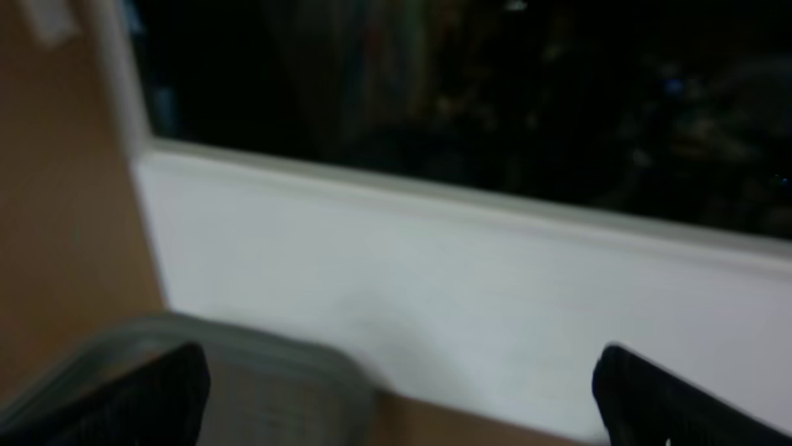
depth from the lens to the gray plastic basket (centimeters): 43.4
